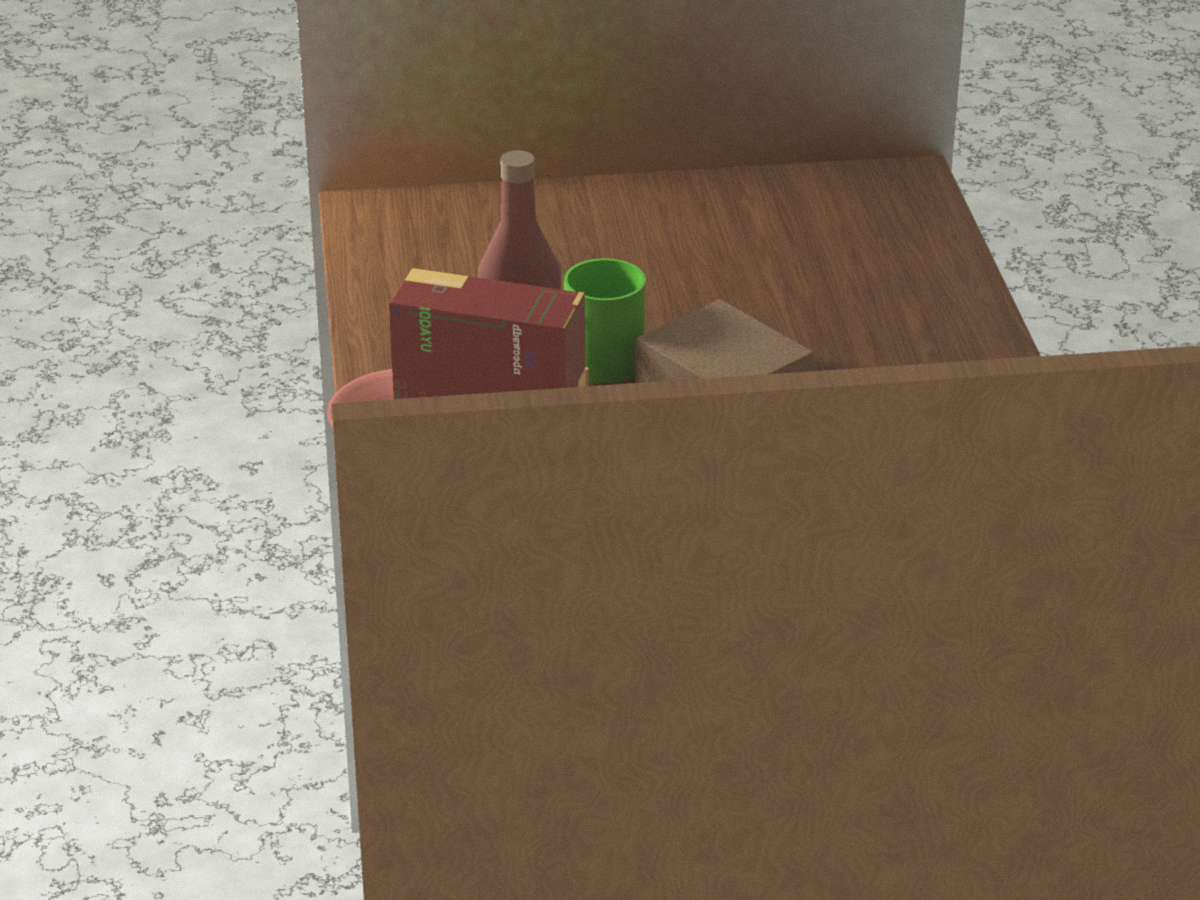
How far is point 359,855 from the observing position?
348.8 cm

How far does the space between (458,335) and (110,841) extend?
1403mm

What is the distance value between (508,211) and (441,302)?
0.440ft

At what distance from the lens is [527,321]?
2.33 m

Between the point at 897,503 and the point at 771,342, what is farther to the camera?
the point at 771,342

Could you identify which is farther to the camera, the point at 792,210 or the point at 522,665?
the point at 792,210

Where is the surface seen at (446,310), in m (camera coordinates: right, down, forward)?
(-0.132, -0.120, 2.341)

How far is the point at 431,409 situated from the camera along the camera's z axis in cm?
176.4

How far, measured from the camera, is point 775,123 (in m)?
3.02

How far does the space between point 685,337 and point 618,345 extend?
2.64 inches

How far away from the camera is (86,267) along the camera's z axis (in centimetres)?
471.5

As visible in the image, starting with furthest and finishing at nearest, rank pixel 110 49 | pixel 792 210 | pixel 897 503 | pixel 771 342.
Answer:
pixel 110 49 > pixel 792 210 > pixel 771 342 > pixel 897 503

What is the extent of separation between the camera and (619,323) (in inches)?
103.85

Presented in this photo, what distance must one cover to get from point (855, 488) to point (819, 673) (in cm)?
15.9

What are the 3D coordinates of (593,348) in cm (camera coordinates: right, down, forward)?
(-0.6, -9.9, 265.2)

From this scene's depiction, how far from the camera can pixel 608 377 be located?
2670 mm

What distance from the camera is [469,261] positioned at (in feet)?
9.41

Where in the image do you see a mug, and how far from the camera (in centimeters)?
(610, 315), 263.0 centimeters
